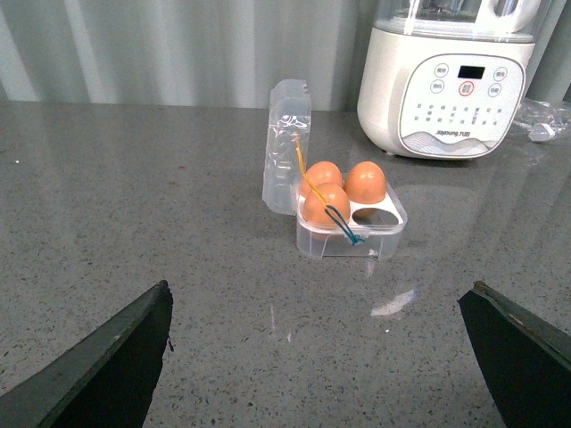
Along the camera's viewing axis, the spot at pixel (111, 392) is 0.07 meters out.
The camera is separated from the spot at pixel (195, 20) by 0.64 meters.
Taking depth into account, the spot at pixel (276, 37) and the spot at pixel (123, 37) are 0.28 meters apart.
The nearer to the camera, of the spot at pixel (464, 358) and the spot at pixel (276, 37), is the spot at pixel (464, 358).
The range from the camera to the spot at pixel (63, 35) is 0.64 meters.
The distance between the lens and the spot at pixel (123, 37) is 0.65 meters.
